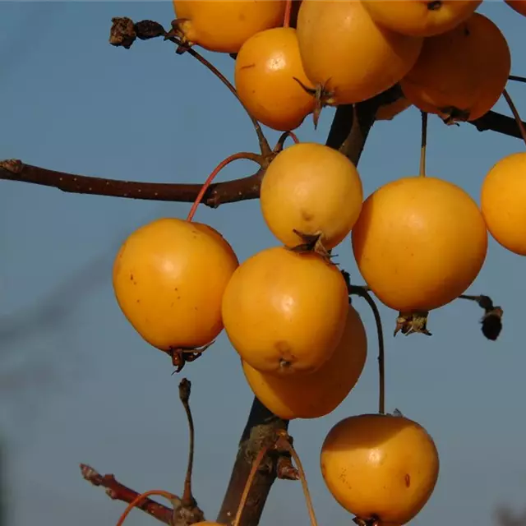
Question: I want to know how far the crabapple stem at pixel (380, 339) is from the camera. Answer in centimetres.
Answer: Around 34 centimetres.

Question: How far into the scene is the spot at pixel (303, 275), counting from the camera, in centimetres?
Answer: Around 27 centimetres.

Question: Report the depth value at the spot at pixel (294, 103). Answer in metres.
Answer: Around 0.30 metres.

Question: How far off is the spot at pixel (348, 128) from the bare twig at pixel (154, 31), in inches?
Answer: Around 2 inches.

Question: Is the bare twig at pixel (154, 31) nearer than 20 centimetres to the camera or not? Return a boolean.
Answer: False

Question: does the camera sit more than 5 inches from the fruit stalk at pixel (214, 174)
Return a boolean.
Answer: True

